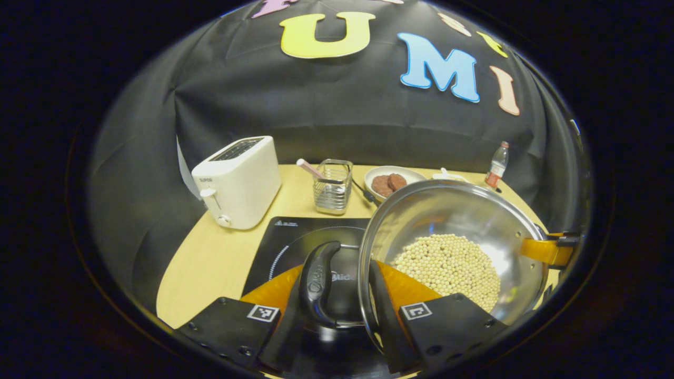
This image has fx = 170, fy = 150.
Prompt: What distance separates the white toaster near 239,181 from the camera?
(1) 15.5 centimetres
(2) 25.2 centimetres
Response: (2)

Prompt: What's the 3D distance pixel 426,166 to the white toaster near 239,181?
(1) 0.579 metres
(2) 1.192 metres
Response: (1)

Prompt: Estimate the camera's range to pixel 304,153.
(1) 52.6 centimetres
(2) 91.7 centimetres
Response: (1)

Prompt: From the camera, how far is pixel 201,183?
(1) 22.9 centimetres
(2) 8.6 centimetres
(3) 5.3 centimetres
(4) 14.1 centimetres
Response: (1)

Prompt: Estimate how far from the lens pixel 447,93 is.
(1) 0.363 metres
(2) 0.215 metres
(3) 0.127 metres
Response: (1)

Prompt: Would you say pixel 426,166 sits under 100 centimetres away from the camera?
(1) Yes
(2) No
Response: (1)

